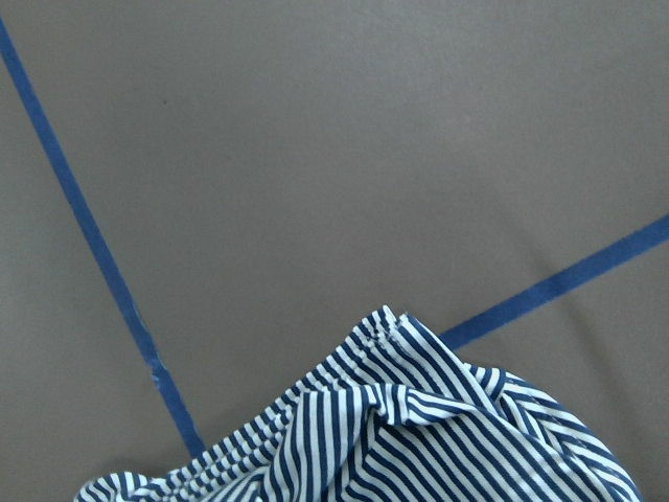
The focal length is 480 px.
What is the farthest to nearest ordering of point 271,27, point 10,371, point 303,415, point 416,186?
point 10,371 → point 271,27 → point 416,186 → point 303,415

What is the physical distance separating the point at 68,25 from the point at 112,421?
0.760 feet

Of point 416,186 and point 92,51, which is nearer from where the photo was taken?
point 416,186

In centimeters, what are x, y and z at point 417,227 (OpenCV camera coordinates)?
(4.0, -1.1, 23.8)

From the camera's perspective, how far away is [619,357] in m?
0.216

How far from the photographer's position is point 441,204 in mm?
236

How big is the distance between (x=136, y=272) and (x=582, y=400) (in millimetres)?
234

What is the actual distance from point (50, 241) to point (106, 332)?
6.4 centimetres

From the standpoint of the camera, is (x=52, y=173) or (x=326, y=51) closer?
(x=326, y=51)

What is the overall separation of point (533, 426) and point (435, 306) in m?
0.067

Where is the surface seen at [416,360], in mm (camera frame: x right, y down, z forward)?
(37, 51, 221)

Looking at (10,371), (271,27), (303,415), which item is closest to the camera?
(303,415)

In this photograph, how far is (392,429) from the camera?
213 mm

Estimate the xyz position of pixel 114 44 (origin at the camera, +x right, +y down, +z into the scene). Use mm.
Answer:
(-128, -119, 279)

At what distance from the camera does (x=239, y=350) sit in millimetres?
252

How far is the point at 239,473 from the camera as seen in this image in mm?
225

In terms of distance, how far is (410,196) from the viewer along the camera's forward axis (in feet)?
0.785

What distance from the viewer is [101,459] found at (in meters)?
0.264

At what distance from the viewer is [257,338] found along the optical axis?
0.251 metres

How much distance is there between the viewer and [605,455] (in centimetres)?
20.9

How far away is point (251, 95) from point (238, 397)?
0.160 meters

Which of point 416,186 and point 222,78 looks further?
point 222,78

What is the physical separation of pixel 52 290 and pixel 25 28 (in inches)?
6.31
